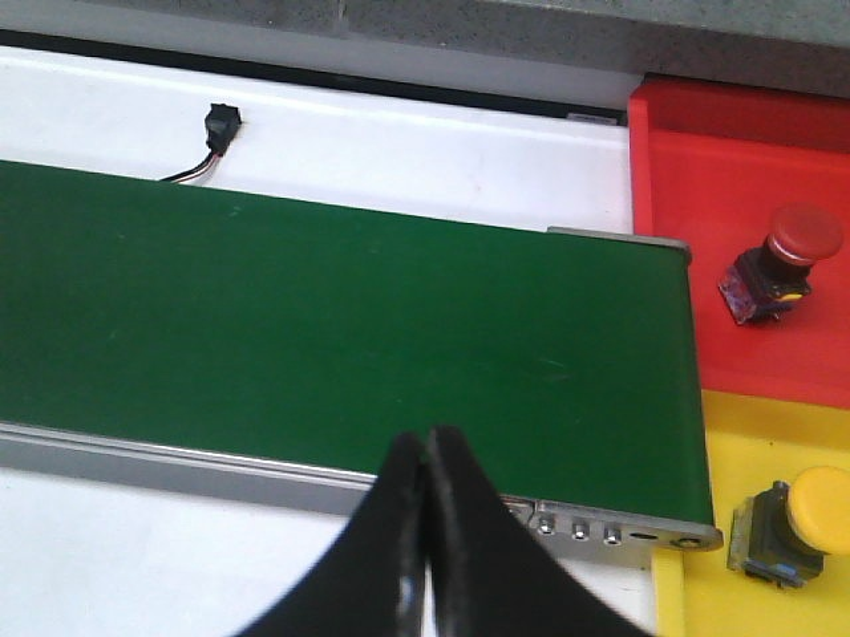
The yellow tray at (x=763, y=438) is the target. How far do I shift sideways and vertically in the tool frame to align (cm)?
18.5 cm right, 12.4 cm down
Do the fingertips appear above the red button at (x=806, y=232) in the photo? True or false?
False
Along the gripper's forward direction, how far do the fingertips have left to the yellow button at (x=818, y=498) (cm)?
13.1 cm
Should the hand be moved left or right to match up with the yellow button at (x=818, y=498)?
Right
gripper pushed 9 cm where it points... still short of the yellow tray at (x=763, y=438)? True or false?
True
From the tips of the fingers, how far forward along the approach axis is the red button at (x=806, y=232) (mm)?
237 mm
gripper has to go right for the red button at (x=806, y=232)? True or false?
True
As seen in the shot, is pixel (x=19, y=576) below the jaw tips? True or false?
True
